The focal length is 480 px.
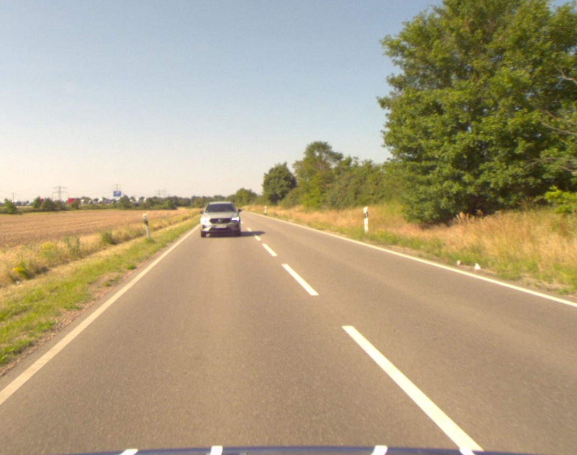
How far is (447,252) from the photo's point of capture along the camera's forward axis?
13.8 m

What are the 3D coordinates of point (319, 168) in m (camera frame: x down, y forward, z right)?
(-5.38, 44.38, 2.37)

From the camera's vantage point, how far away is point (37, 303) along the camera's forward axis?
8.01m

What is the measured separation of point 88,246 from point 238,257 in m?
6.24

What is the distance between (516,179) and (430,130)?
3.22m

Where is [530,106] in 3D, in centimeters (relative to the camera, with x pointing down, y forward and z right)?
(-379, 1624, 733)

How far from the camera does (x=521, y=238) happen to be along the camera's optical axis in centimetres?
1277

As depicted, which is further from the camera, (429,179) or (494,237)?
(429,179)

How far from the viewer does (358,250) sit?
52.0 ft

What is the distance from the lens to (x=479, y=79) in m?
18.3

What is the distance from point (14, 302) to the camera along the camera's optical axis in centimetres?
820

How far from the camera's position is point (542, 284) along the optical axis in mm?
9620

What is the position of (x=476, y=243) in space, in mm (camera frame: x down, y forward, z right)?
(364, 12710, 4429)

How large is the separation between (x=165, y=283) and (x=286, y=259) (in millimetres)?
4479

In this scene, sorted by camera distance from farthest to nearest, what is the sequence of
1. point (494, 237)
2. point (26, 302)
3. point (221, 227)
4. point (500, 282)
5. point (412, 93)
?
point (221, 227) > point (412, 93) > point (494, 237) > point (500, 282) > point (26, 302)

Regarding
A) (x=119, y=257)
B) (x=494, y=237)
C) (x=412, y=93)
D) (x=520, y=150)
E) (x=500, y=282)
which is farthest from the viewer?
(x=412, y=93)

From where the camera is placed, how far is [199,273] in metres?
11.4

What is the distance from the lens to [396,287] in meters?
9.35

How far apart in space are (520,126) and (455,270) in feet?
18.7

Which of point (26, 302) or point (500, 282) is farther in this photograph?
point (500, 282)

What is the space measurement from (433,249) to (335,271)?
4.16 meters

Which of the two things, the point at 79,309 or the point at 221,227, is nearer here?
the point at 79,309

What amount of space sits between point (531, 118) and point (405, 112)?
4395mm
